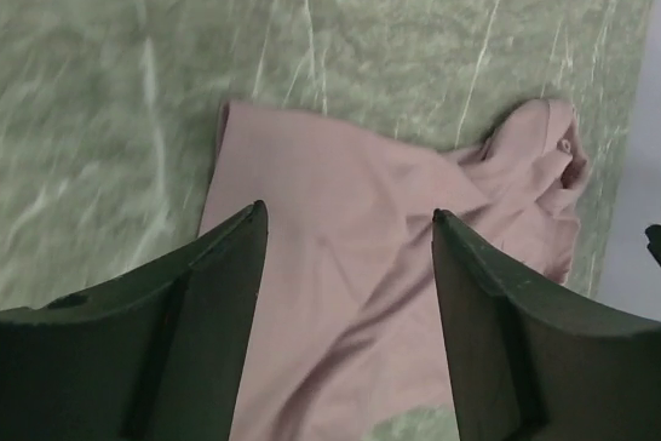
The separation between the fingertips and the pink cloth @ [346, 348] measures 258 millimeters.
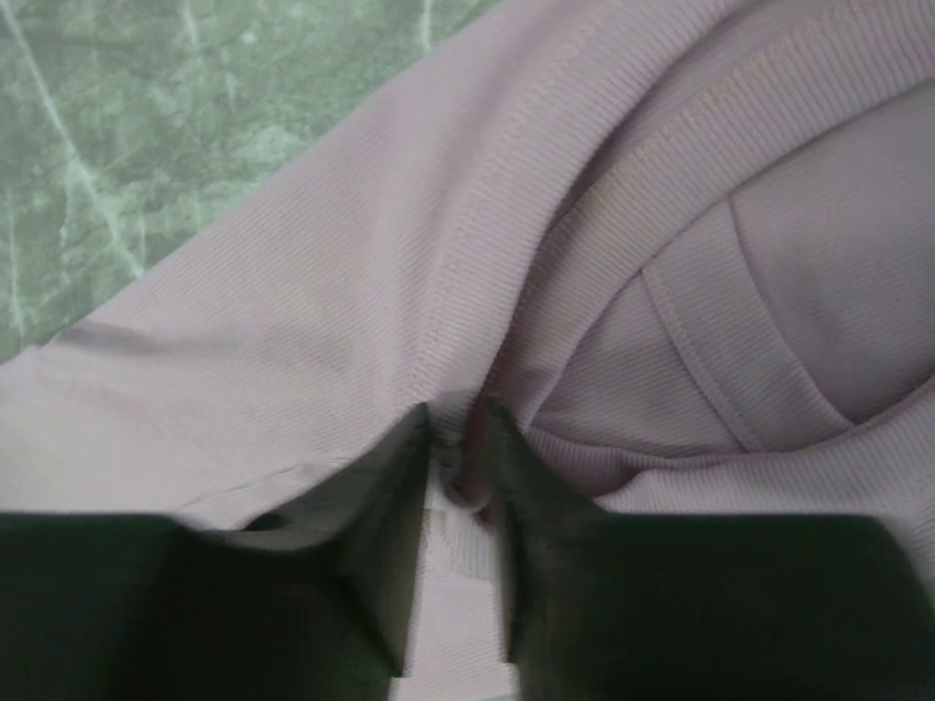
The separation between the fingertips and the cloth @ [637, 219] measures 68 millimeters.
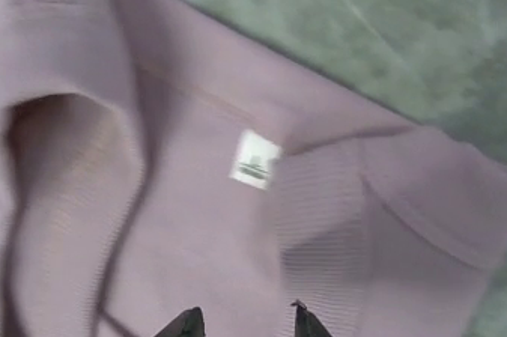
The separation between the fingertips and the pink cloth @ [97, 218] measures 74 millimeters.
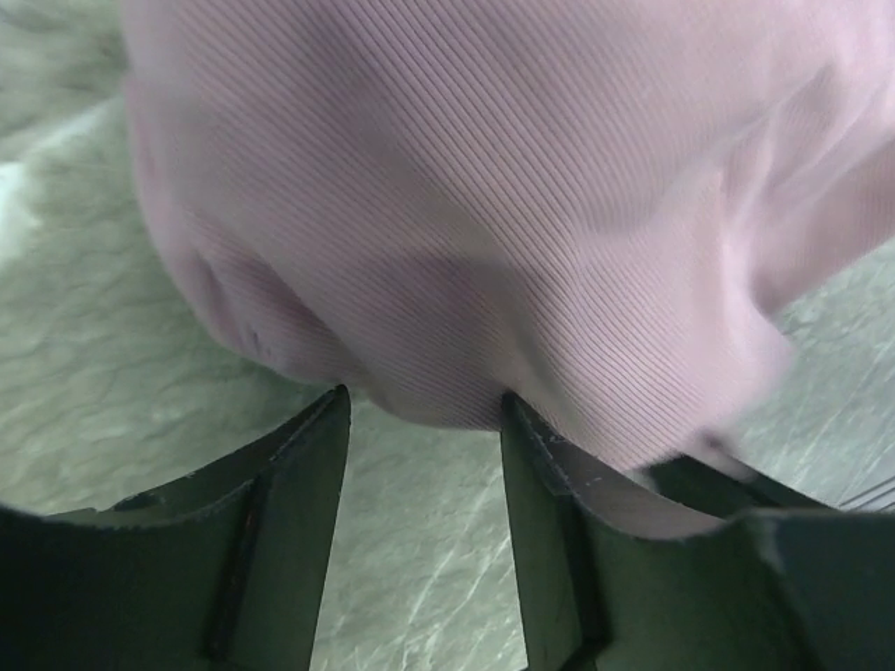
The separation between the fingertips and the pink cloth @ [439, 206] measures 64 millimeters.
